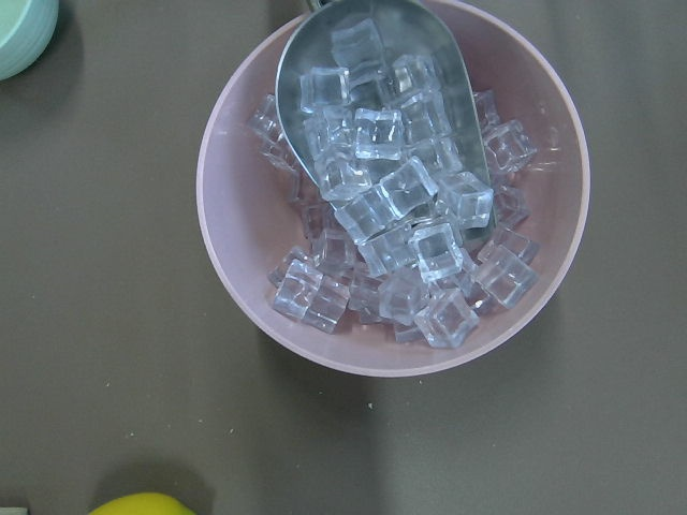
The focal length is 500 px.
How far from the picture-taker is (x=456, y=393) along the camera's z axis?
333 mm

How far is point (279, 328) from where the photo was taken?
0.853 ft

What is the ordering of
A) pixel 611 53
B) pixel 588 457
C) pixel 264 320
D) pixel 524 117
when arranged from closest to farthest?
pixel 264 320 < pixel 524 117 < pixel 588 457 < pixel 611 53

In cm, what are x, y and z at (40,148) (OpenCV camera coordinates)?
(-23.5, -8.3, 38.3)

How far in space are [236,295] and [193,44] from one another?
0.226 metres

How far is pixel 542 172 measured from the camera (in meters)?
0.285

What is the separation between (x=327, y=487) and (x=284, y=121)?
0.240m

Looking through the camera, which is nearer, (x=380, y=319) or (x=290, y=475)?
(x=380, y=319)

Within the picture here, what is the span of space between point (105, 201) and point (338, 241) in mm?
196

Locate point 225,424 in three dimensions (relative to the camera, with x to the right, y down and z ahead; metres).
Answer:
(-0.083, 0.118, 0.348)

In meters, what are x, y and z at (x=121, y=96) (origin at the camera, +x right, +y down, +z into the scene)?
(-0.171, -0.122, 0.379)

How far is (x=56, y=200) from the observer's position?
14.85 inches

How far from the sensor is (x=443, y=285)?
0.263m

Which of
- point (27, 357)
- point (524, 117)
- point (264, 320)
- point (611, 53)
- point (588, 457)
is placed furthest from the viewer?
point (27, 357)

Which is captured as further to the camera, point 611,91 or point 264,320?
point 611,91

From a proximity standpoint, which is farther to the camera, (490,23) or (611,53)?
(611,53)

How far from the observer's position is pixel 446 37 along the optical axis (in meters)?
0.246

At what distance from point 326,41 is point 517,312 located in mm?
172

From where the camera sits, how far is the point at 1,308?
37.4 centimetres

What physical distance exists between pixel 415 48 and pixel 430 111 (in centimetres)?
3.3

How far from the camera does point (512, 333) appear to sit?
24.0 centimetres

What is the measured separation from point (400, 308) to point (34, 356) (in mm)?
282

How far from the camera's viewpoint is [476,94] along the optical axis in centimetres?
29.9
